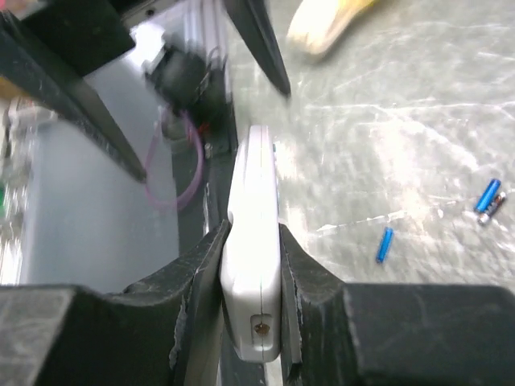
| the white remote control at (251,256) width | 0.019 metres |
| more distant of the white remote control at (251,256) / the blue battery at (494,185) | the blue battery |
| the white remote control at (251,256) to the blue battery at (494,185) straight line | 0.383 metres |
